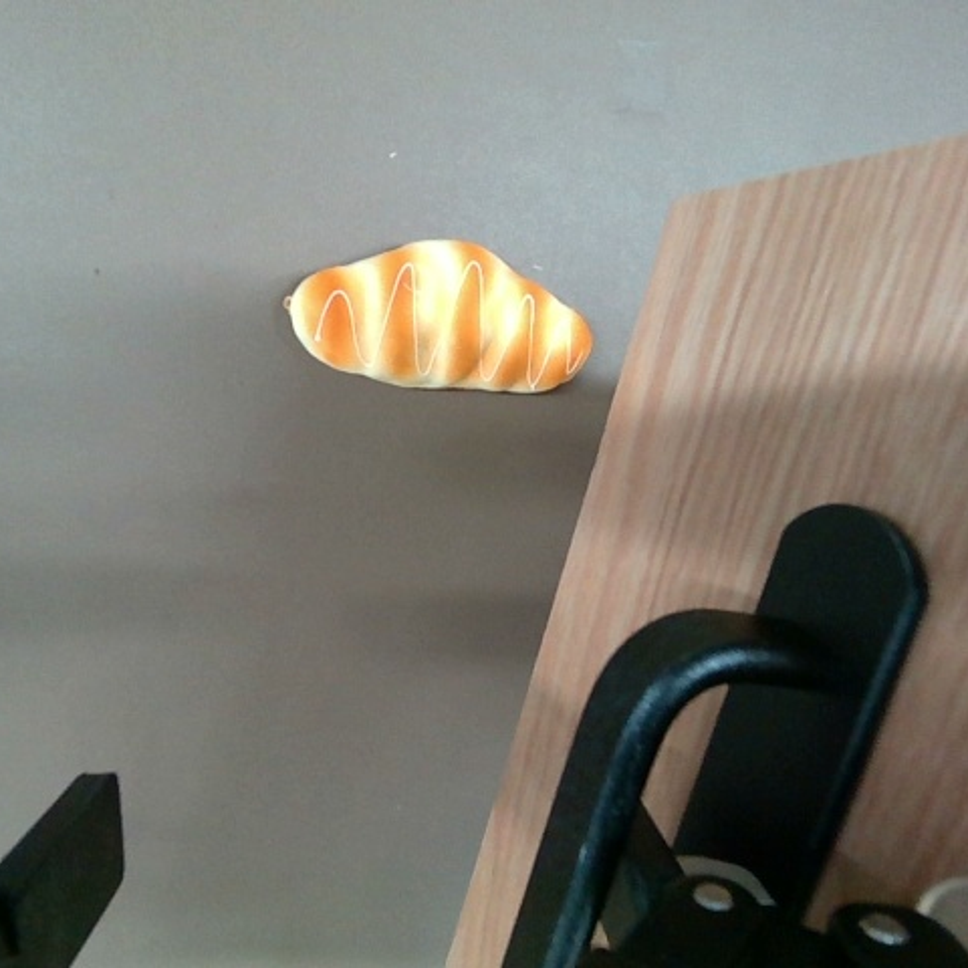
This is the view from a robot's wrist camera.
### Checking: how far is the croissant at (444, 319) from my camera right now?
32 centimetres.

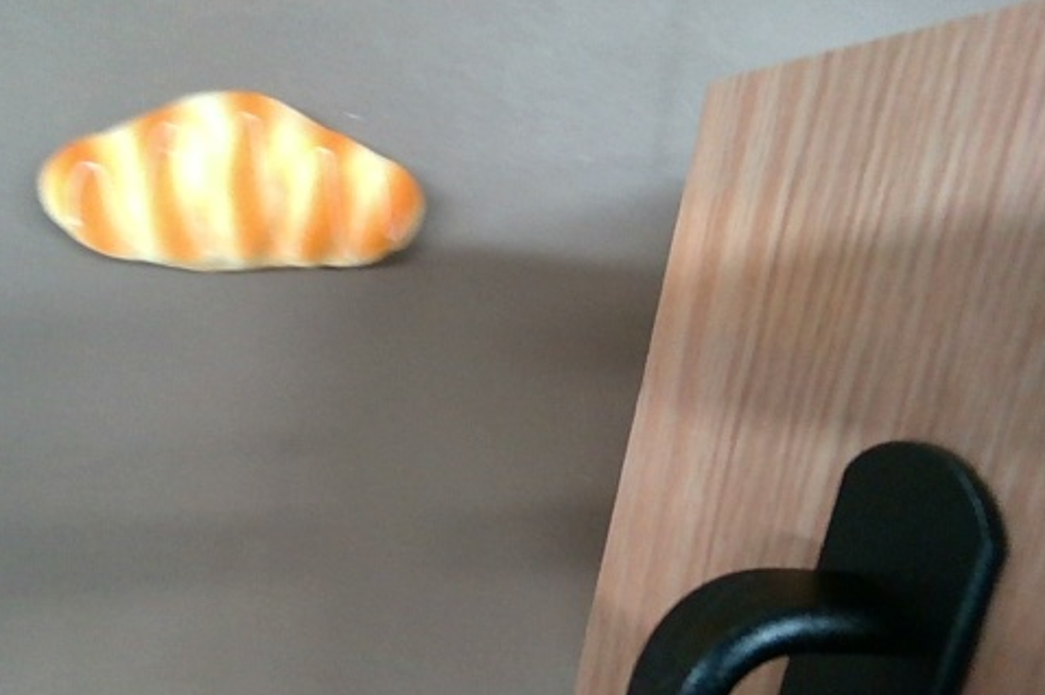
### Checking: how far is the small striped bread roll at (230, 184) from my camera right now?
29 centimetres.

